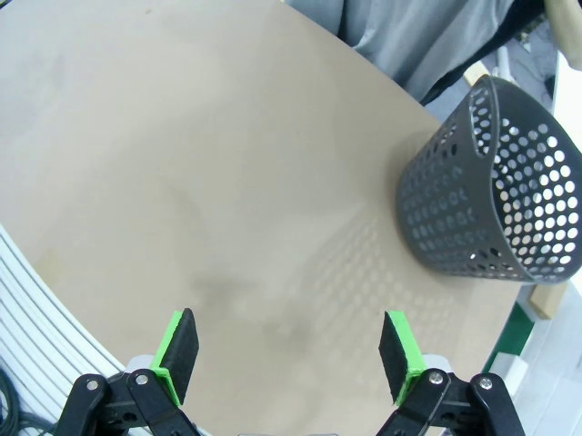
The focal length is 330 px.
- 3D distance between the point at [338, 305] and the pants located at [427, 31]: 18 inches
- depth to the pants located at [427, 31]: 17 inches
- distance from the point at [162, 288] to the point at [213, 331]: 3 inches
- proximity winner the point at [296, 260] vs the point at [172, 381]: The point at [172, 381]
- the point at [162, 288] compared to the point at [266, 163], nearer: The point at [162, 288]
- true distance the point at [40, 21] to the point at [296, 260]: 26 inches
